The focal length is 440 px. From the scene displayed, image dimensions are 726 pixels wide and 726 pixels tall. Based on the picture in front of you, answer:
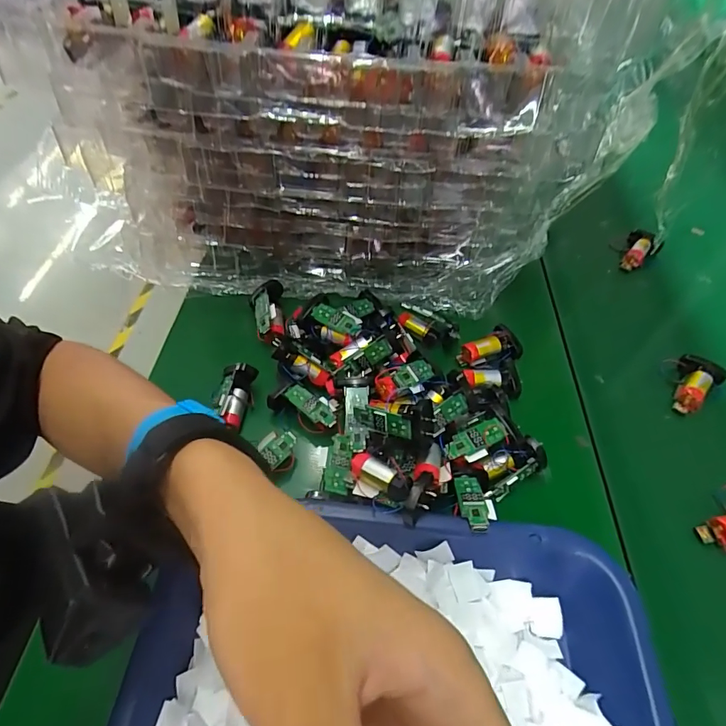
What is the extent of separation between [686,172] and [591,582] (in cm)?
46.1

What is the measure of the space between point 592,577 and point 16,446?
33.4 centimetres

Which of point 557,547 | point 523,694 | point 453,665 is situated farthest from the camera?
point 557,547

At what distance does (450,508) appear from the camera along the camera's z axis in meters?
0.265

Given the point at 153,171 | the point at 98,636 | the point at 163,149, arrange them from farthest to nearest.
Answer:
1. the point at 153,171
2. the point at 163,149
3. the point at 98,636

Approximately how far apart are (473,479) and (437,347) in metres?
0.130

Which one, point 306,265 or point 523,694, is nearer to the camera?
point 523,694

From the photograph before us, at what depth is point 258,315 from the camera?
0.357 meters

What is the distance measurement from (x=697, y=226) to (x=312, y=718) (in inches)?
23.63

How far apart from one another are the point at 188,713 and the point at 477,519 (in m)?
0.172

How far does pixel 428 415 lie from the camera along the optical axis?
26.4cm

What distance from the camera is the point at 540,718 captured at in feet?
0.710

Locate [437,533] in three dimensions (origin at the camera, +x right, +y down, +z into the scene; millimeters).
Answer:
(42, 97, 251)

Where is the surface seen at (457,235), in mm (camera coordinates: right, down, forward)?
(72, -98, 341)

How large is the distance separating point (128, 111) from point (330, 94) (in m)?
0.133

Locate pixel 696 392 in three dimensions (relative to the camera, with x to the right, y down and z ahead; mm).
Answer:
(257, 23, 343)

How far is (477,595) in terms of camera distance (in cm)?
24.6

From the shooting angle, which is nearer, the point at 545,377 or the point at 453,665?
the point at 453,665

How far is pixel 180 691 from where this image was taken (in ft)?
0.684

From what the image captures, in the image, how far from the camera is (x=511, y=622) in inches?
9.57

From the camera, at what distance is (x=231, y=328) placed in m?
0.428

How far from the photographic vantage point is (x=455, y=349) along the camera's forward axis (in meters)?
0.372
